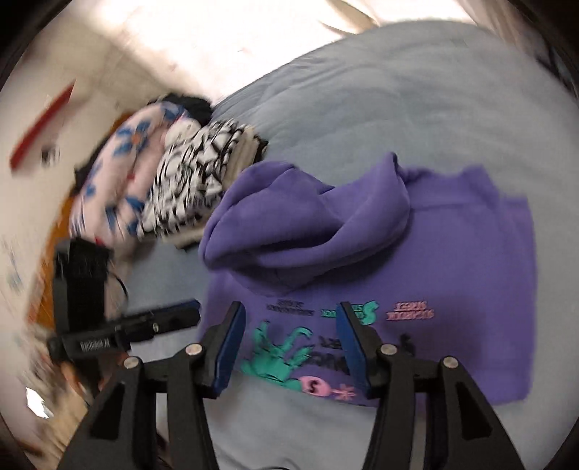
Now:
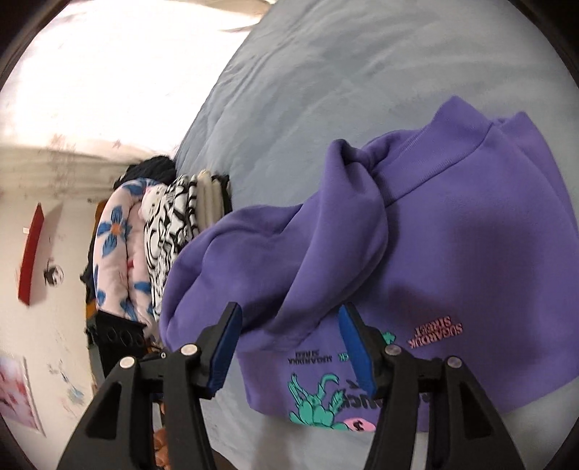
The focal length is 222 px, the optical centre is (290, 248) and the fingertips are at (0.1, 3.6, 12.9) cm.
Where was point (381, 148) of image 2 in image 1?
[415, 174]
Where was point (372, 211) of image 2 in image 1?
[405, 208]
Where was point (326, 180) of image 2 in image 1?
[382, 173]
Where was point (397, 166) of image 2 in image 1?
[422, 190]
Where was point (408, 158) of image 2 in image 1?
[432, 188]
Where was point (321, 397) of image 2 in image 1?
[285, 349]
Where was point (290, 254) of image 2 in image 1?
[337, 213]
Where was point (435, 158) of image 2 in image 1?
[450, 196]
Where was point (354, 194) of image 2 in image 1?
[399, 191]
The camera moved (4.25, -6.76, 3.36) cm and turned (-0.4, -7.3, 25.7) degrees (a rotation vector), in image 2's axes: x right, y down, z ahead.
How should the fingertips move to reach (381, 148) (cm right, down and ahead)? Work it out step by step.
Same point in image 1: (415, 174)
Lens distortion: too large to triangulate
Depth ≈ 18.1 cm
Right of the camera ≈ 8.6 cm
Down from the camera ≈ -9.5 cm
Offset = (right, down, depth) - fingertips = (8.6, -9.5, 18.1) - (0.1, 3.6, 12.9) = (8.5, -13.1, 5.2) cm
Is that point where the fingertips would close? no
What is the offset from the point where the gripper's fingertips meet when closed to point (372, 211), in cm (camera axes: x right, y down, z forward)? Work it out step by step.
Same point in image 1: (405, 208)
Lens distortion: too large to triangulate
Depth ≈ 15.6 cm
Right of the camera ≈ 6.2 cm
Down from the camera ≈ -2.8 cm
Offset = (right, down, depth) - fingertips = (6.2, -2.8, 15.6) - (0.1, 3.6, 12.9) = (6.1, -6.4, 2.7) cm
Is that point where the fingertips would close? no
